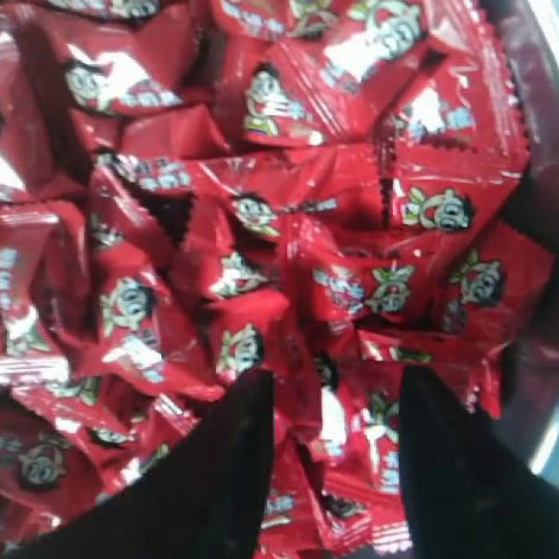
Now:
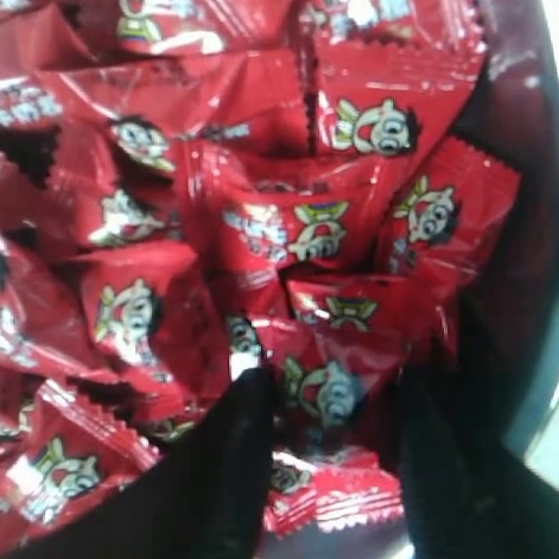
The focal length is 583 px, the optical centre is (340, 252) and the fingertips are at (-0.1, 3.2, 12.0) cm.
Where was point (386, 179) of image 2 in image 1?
[444, 251]
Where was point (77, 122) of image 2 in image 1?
[206, 198]
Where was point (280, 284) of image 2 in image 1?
[354, 333]
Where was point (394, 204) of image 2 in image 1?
[450, 272]
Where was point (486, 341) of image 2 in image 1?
[523, 395]
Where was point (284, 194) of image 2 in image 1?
[363, 258]
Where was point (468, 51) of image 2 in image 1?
[515, 155]
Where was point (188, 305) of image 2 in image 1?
[284, 345]
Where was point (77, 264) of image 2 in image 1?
[203, 311]
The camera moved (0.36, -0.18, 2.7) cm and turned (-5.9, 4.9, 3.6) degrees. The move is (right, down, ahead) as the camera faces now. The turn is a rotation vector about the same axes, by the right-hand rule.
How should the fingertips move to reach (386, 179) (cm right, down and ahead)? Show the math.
In image 1: (444, 251)
Lens distortion: small
Corrected for the turn = (444, 251) rotated by (5.9, -4.9, -3.6) degrees = (392, 186)
Disparity in y = 186 - 179 = 7 px, too small to triangulate
Estimated depth ≈ 11.4 cm
Right of the camera = (x - centre x) × depth / focal length = (386 - 340) × 11.4 / 583 = 0.9 cm
Down from the camera = (y - centre y) × depth / focal length = (179 - 252) × 11.4 / 583 = -1.4 cm
From the fingertips = (right, down, depth) - fingertips = (0.9, -1.4, 11.4) - (-0.1, 3.2, 12.0) = (1.0, -4.6, -0.6) cm
If I closed now, would that point be between the fingertips? no
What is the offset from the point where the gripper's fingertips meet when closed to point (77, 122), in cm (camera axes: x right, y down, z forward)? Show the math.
In image 1: (206, 198)
Lens distortion: small
Corrected for the turn = (206, 198) rotated by (5.9, -4.9, -3.6) degrees = (145, 145)
Disparity in x = 145 - 77 = 68 px
Pixels from centre = 145 - 340 = -195 px
Depth = (focal length × move right - pixels from centre × move ahead) / disparity = (583 × 0.36 - (-195) × 2.7) / 68 = (209.88 - (-526.5)) / 68 = 736.38 / 68 = 10.8 cm
Right of the camera = (x - centre x) × depth / focal length = (77 - 340) × 10.8 / 583 = -4.9 cm
Down from the camera = (y - centre y) × depth / focal length = (122 - 252) × 10.8 / 583 = -2.4 cm
From the fingertips = (right, down, depth) - fingertips = (-4.9, -2.4, 10.8) - (-0.1, 3.2, 12.0) = (-4.8, -5.6, -1.2) cm
If I closed now, would that point be between the fingertips? no
